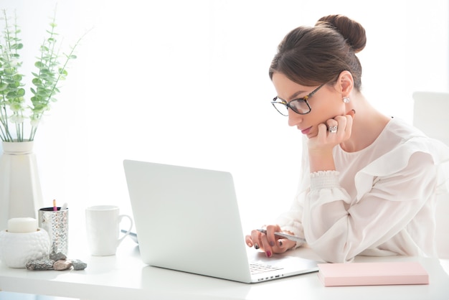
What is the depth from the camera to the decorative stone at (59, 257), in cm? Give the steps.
Edge pixels: (49, 257), (66, 257)
True size parallel to the image plane: about 3.6 cm
Size in pixels = 66 - 49 = 17 px
Focal length: about 1040 px
Depth = focal length * true size / size in pixels = 1040 * 3.6 / 17 = 220.2 cm
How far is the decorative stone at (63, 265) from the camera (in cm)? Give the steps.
Edge pixels: (52, 265), (71, 264)
True size parallel to the image plane: about 4.0 cm
Size in pixels = sqrt((71 - 52)^2 + (265 - 264)^2) = 19 px
Depth = focal length * true size / size in pixels = 1040 * 4.0 / 19 = 218.9 cm
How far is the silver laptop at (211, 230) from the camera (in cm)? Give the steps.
Edge pixels: (136, 232), (318, 262)
True size parallel to the image plane: about 37.8 cm
Size in pixels = sqrt((318 - 136)^2 + (262 - 232)^2) = 184 px
Depth = focal length * true size / size in pixels = 1040 * 37.8 / 184 = 213.7 cm
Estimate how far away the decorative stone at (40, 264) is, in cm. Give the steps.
Edge pixels: (26, 264), (53, 264)
True size parallel to the image plane: about 5.8 cm
Size in pixels = 53 - 26 = 27 px
Depth = focal length * true size / size in pixels = 1040 * 5.8 / 27 = 223.4 cm
